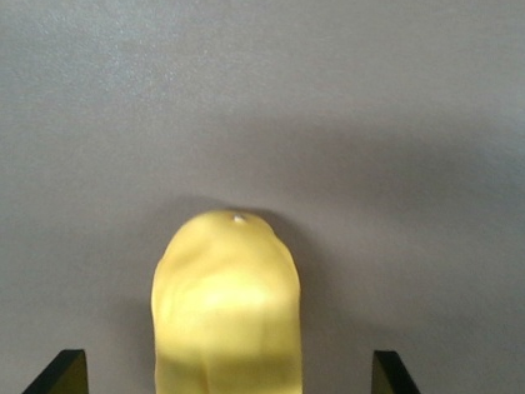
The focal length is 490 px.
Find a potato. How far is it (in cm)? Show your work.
Pixel: (225, 287)
Opposite edges: (155, 343), (300, 339)
Size in pixels = sqrt((300 - 155)^2 + (343 - 339)^2) = 145 px
Real size ≈ 5.0 cm
Depth = focal length * real size / size in pixels = 490 * 5.0 / 145 = 16.9 cm
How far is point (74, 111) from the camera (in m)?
0.185
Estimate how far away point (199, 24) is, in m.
0.174
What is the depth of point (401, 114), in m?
0.173
